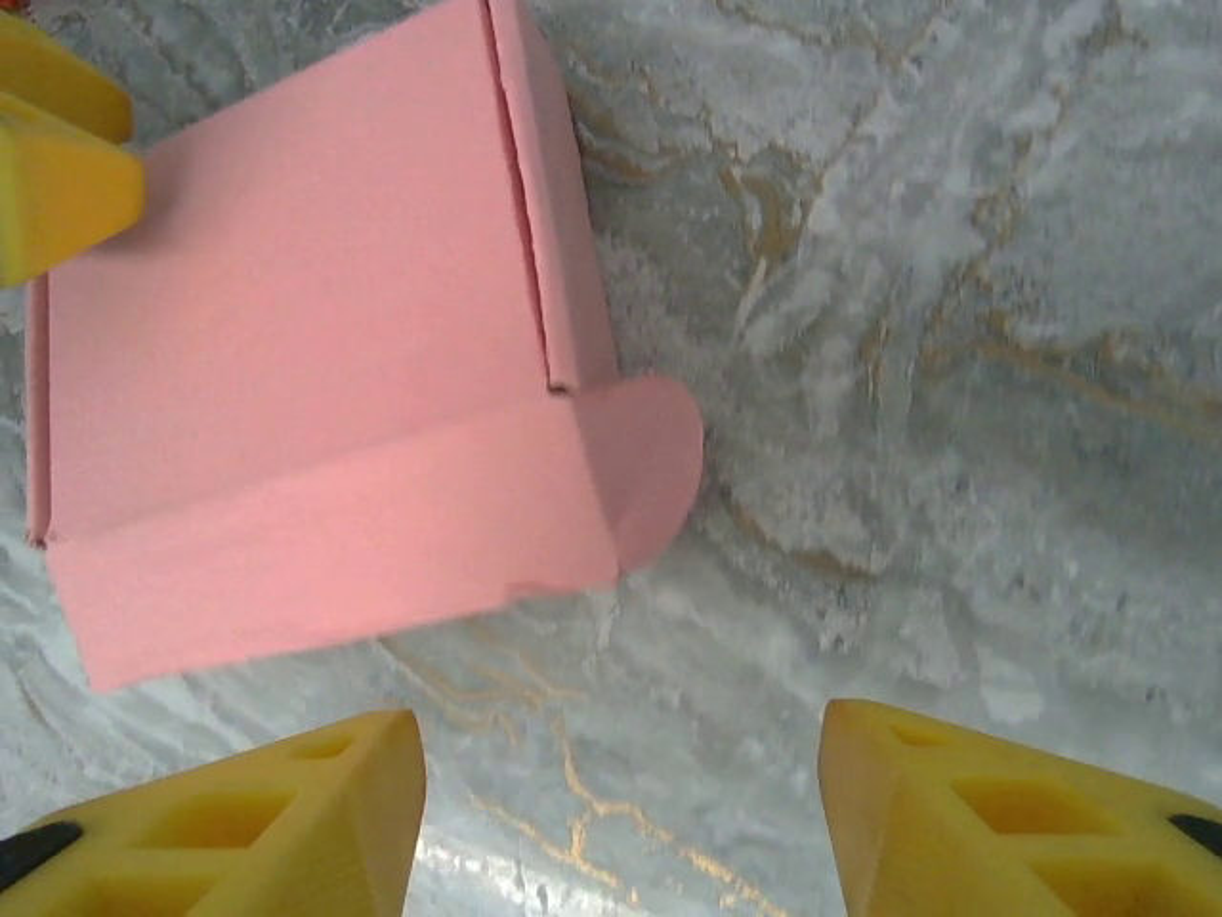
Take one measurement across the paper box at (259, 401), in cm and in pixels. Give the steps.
Real size: about 15.8 cm
Opposite edges: (30, 495), (596, 264)
Size in the image = sqrt((596 - 30)^2 + (495 - 264)^2) = 611 px
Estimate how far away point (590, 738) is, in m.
0.18
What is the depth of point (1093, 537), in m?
0.15
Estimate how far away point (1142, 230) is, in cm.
15.6
